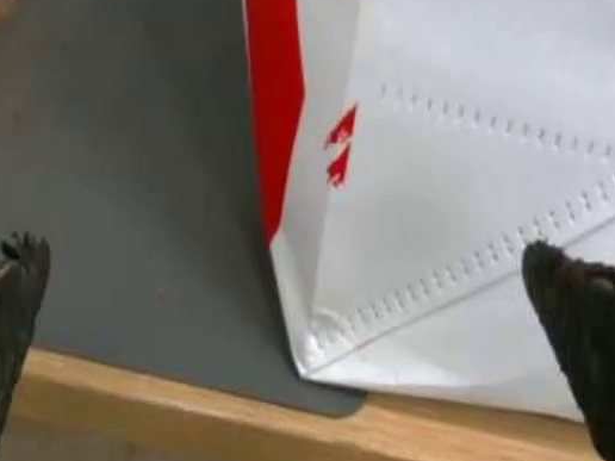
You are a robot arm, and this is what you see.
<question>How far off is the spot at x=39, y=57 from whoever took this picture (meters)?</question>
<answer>I'd say 0.377 m.</answer>
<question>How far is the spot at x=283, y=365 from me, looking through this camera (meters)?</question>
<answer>It's about 0.239 m away.</answer>
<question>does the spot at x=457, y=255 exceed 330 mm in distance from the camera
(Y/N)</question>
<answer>N</answer>
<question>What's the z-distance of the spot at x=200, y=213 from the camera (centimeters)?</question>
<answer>29.5 cm, roughly.</answer>
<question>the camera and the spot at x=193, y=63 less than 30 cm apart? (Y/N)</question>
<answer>N</answer>
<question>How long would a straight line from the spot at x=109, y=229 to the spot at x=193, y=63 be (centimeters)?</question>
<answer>They're about 14.2 cm apart.</answer>
